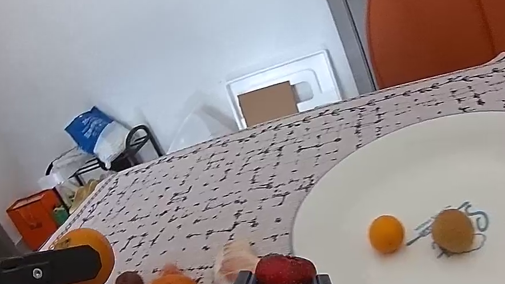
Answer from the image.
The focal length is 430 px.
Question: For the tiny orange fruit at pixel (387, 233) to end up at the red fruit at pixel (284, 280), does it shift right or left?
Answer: left

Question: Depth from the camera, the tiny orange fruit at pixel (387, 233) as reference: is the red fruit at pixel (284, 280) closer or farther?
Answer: closer

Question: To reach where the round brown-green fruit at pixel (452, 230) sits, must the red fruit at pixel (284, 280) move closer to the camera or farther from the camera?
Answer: farther

